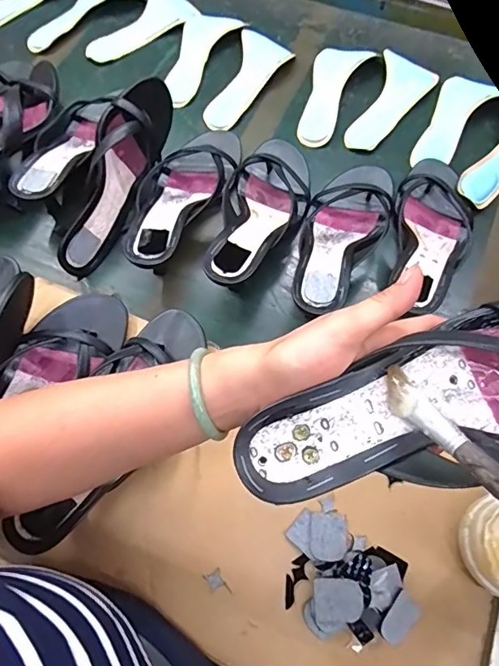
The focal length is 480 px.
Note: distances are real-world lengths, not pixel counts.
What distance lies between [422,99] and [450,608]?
2.002 ft

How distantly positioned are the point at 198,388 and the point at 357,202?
0.387m

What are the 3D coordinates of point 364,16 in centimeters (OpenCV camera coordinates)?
(18.0, -49.3, 74.3)

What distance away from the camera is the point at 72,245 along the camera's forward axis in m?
0.523

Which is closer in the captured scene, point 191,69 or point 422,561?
point 422,561

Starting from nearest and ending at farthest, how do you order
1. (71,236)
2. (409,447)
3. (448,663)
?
(409,447), (448,663), (71,236)

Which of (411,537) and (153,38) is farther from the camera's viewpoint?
(153,38)

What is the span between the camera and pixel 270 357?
27.0 centimetres

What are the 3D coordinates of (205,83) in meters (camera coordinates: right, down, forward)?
(-0.062, -0.349, 0.669)

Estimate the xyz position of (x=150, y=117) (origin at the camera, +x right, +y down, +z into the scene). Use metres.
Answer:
(-0.114, -0.249, 0.550)

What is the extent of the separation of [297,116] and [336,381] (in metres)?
0.495

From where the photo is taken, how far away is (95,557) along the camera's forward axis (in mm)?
413

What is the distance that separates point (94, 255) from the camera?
549 millimetres

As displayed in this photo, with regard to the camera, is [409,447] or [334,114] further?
[334,114]

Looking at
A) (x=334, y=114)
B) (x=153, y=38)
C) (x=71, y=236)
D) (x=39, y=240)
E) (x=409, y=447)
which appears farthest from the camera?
(x=153, y=38)

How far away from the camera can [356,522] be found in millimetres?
420

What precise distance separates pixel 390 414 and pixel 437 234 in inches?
14.08

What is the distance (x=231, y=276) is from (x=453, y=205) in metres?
0.278

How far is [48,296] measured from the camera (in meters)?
0.512

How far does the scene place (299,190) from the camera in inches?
22.66

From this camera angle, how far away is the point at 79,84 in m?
0.674

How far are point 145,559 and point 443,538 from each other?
25.9cm

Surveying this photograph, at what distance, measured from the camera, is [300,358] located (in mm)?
263
